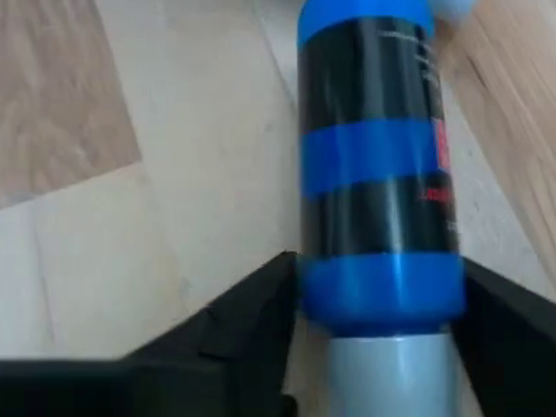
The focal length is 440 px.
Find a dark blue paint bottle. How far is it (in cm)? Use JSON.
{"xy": [379, 173], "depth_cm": 8.0}
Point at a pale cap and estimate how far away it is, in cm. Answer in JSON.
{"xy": [386, 379], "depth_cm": 7.3}
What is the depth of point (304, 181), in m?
0.089
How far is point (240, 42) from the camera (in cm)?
11.8
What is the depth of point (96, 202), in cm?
10.6
